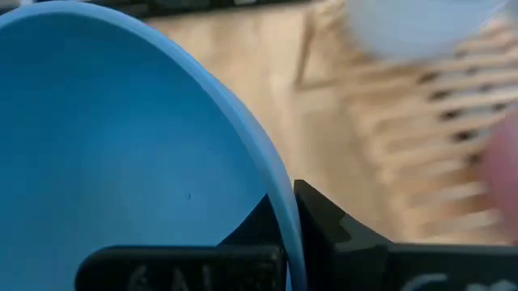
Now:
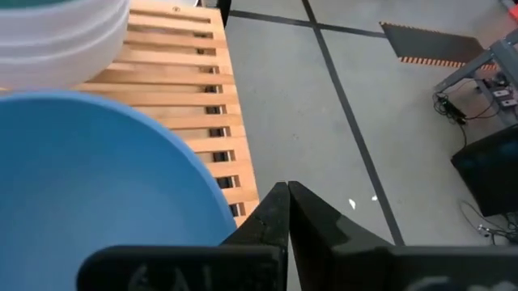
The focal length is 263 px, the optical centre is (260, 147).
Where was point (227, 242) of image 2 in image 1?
on the gripper
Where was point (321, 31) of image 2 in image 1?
out of view
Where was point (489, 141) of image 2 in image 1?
out of view
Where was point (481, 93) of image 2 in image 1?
out of view
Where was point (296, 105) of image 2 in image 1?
hidden
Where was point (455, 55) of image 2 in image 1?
out of view
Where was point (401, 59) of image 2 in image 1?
out of view
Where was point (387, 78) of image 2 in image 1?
out of view
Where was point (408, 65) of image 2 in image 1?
out of view
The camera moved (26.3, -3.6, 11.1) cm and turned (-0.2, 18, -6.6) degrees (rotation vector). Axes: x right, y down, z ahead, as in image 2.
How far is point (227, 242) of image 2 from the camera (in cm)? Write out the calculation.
Match in image 1: it moves with the camera, so can't triangulate
Depth by eye: about 6.0 cm
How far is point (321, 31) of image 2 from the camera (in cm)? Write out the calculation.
Match in image 1: out of view, so can't triangulate
Depth by eye: about 210.6 cm
